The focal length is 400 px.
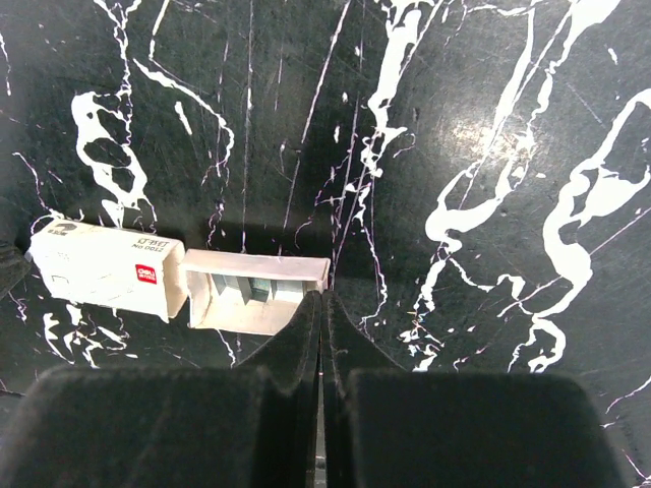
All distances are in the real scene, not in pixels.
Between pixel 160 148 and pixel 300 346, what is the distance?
93 millimetres

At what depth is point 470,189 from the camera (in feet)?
0.44

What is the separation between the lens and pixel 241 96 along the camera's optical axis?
0.417ft

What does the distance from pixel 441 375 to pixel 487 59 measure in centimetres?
10.7

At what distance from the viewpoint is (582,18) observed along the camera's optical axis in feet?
0.34

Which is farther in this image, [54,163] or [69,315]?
[69,315]

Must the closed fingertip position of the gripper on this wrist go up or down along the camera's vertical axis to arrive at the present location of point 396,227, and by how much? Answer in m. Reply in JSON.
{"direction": "up", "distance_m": 0.027}

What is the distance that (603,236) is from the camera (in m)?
0.14

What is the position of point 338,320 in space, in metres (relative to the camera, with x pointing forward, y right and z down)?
(0.112, 0.003, 0.020)

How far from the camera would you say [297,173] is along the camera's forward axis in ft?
0.46

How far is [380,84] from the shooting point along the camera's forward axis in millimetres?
119

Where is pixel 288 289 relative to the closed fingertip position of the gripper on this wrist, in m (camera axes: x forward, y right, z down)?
(0.004, -0.013, -0.004)

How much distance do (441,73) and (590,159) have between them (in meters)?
0.05

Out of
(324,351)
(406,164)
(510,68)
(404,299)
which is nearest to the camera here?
(324,351)

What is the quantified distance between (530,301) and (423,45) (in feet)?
0.34

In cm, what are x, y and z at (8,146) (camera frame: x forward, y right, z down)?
(15.0, -12.1, -3.8)

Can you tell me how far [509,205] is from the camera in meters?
0.14

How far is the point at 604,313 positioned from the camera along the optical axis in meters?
0.15

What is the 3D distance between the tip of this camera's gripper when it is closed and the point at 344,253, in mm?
21

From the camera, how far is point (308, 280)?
13.9 centimetres

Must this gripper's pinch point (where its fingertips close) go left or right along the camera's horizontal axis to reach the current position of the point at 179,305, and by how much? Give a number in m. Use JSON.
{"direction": "left", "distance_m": 0.061}

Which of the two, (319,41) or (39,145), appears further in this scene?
(39,145)

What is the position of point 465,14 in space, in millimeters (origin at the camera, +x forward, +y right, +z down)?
(106, 38, -63)

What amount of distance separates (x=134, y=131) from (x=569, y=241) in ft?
0.52

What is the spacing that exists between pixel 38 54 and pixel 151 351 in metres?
0.14

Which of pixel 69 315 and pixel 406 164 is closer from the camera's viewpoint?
pixel 406 164

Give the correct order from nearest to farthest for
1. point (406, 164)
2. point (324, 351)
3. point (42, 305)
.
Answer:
1. point (324, 351)
2. point (406, 164)
3. point (42, 305)
